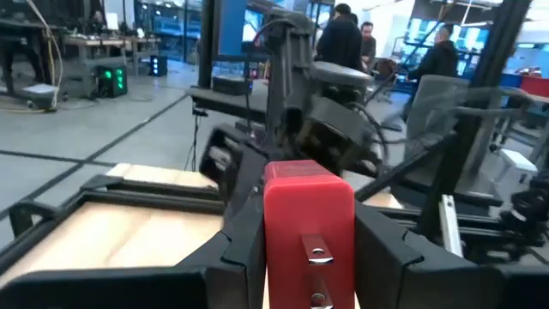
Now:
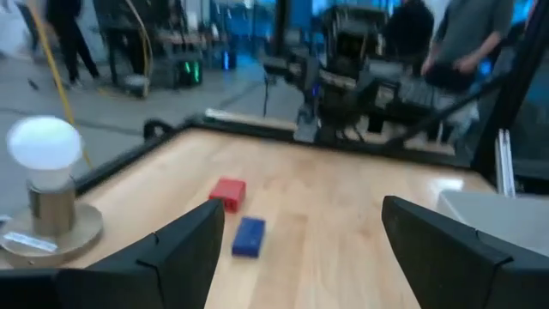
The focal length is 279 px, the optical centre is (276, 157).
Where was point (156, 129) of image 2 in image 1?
[32, 216]
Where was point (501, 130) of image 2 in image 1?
[444, 196]
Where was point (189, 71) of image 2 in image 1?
[110, 79]
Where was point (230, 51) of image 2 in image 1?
[159, 56]
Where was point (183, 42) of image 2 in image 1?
[100, 44]
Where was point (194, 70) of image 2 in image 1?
[116, 79]
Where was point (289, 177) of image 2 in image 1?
hidden
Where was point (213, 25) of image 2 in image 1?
[138, 27]
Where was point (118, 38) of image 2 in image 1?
[15, 39]
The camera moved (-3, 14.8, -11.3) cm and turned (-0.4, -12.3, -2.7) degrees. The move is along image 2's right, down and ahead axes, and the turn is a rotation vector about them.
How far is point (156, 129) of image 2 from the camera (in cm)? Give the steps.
Same point in image 1: (32, 216)
Lens distortion: small
Without the rotation = (32, 216) rotated by (0.4, 12.3, 2.7) degrees = (120, 197)
Parallax in y = 197 - 129 = 68 px
Pixels from centre = 197 - 157 = 40 px
Depth = (focal length × move down - pixels from centre × move ahead) / parallax = (279 × 14.8 - 40 × (-11.3)) / 68 = (4129.2 - (-452)) / 68 = 4581.2 / 68 = 67.4 cm
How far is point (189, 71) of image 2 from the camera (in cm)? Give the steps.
Same point in image 1: (110, 79)
Lens distortion: small
Without the rotation = (110, 79) rotated by (0.4, 12.3, 2.7) degrees = (186, 79)
Parallax in y = 79 - 71 = 8 px, too small to triangulate
Depth ≈ 489.8 cm
